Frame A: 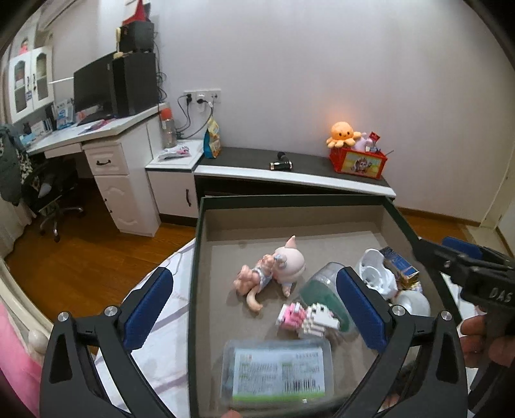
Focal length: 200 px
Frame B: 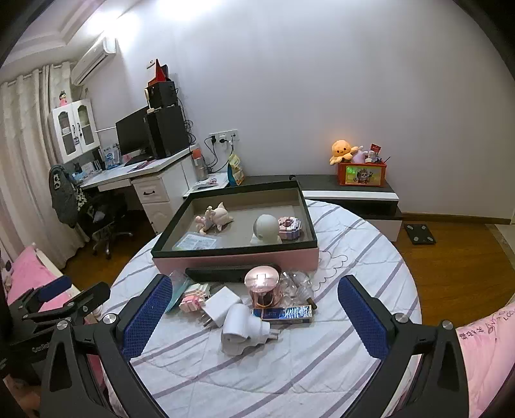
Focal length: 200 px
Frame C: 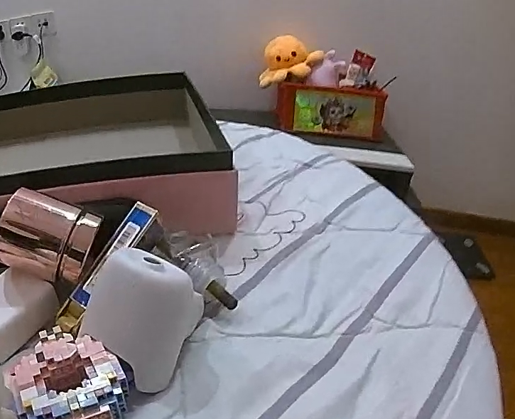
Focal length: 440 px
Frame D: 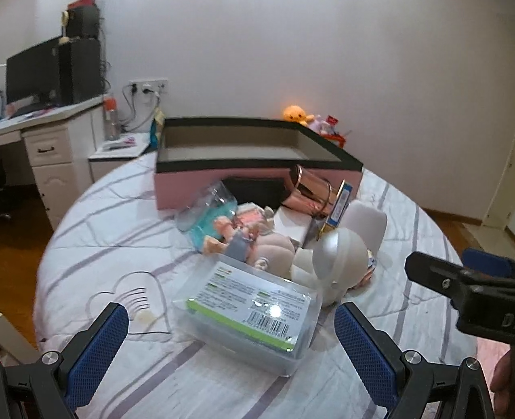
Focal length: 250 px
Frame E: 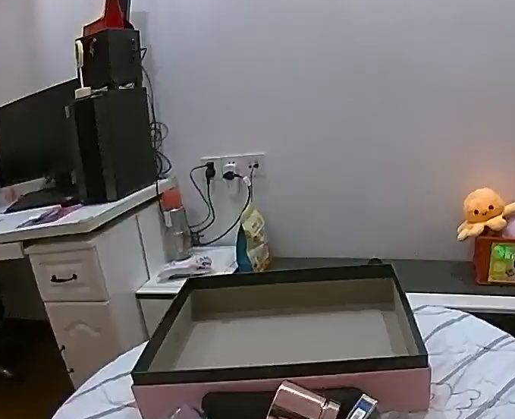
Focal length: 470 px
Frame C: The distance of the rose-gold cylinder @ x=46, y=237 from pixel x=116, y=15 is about 132.6 cm.
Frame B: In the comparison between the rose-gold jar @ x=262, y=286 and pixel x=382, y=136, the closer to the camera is the rose-gold jar @ x=262, y=286.
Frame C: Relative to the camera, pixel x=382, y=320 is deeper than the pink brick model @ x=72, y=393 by 8.2 cm.
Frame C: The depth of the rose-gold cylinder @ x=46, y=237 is 20.7 cm.
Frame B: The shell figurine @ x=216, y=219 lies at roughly 42.2 cm from the camera.
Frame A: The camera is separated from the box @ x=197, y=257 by 18.5 cm.
